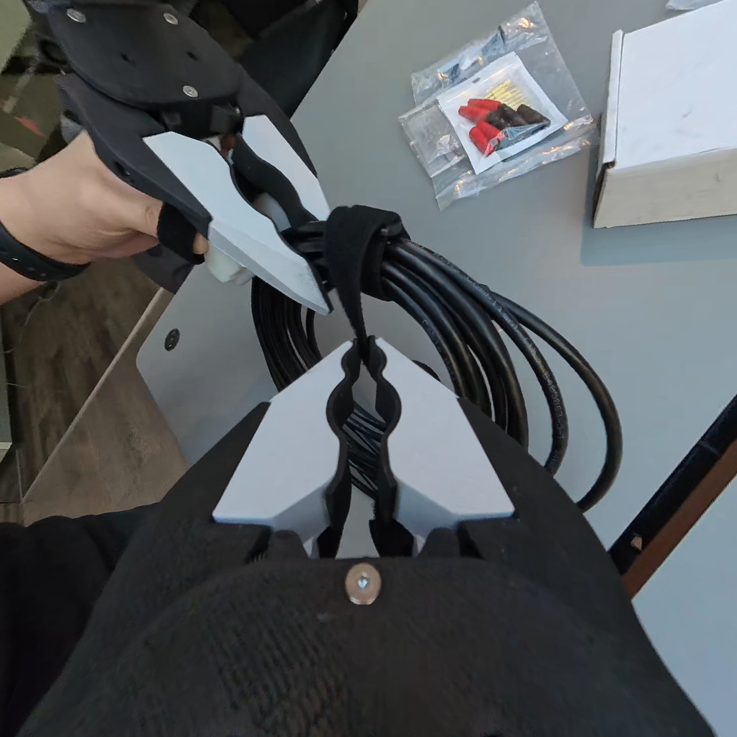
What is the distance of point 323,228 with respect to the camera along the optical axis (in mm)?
144

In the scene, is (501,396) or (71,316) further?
(71,316)

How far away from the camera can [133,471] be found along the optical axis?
1680 mm

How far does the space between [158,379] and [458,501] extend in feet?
1.65

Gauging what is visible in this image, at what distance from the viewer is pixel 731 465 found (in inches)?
6.66

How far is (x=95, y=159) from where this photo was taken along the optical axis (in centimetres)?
15.6

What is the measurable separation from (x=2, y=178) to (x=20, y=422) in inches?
146.34

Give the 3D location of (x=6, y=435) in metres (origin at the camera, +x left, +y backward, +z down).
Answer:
(2.889, -2.467, 0.531)

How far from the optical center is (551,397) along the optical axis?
126 mm

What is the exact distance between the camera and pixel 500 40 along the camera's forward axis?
0.32 meters

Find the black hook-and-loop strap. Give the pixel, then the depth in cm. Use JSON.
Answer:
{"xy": [351, 255], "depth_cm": 12.7}

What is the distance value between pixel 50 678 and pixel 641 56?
489 millimetres

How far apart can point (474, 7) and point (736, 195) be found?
0.36 metres

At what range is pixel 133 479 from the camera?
166.1 centimetres

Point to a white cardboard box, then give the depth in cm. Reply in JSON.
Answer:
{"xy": [670, 119], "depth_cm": 18.0}

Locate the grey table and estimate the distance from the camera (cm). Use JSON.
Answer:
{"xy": [598, 279], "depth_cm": 22.2}

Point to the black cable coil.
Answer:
(518,338)

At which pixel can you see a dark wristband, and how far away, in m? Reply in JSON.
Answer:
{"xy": [28, 259], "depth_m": 0.193}

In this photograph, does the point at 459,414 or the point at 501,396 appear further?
the point at 501,396

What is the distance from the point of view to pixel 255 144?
0.507 feet

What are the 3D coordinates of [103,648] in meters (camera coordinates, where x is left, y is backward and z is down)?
(0.040, -0.047, 0.042)

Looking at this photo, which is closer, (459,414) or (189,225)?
(459,414)
